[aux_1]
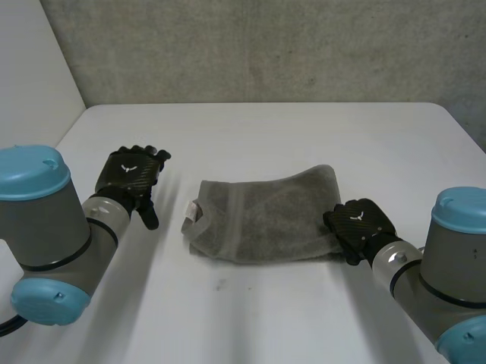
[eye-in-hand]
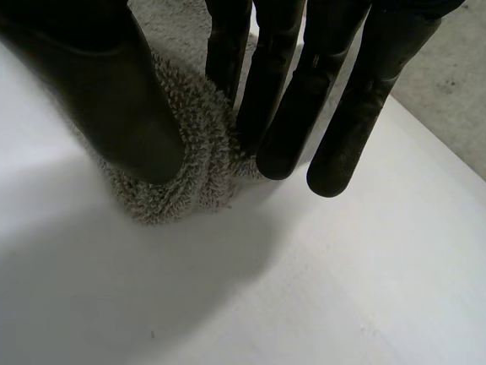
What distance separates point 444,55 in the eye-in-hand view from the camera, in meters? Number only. 0.579
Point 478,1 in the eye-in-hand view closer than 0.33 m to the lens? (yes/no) no
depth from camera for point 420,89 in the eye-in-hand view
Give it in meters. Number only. 0.611
